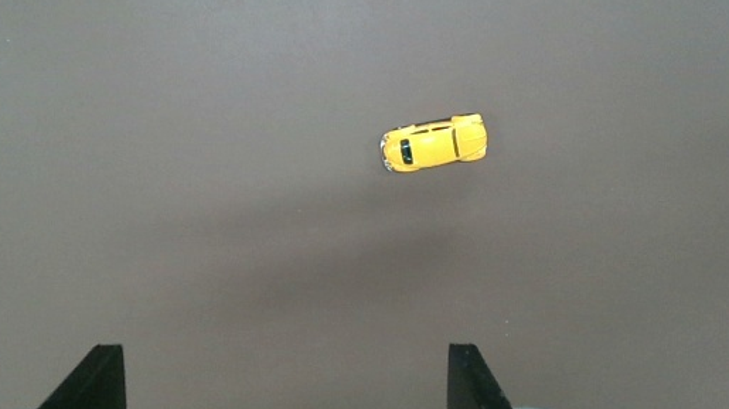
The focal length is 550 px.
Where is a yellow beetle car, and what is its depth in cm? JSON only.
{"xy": [457, 137], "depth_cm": 54.9}
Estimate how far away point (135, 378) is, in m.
0.619
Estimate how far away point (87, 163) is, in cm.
58.5
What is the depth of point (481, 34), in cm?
56.1
